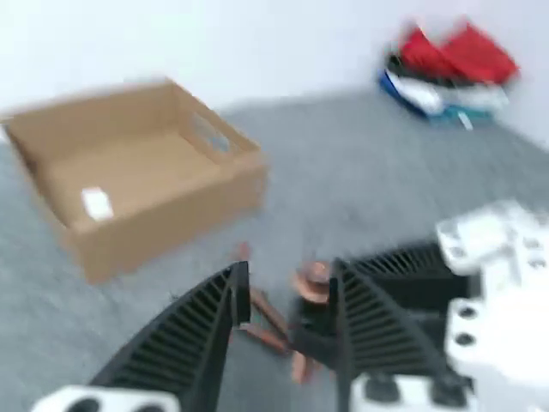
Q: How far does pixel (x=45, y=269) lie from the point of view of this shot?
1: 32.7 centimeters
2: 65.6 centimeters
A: 1: 32.7 centimeters
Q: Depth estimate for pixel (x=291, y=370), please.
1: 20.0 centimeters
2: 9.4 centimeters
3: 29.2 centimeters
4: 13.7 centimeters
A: 3: 29.2 centimeters
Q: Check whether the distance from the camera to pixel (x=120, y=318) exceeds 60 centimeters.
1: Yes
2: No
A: 2: No
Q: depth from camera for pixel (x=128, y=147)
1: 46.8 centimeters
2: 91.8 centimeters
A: 1: 46.8 centimeters
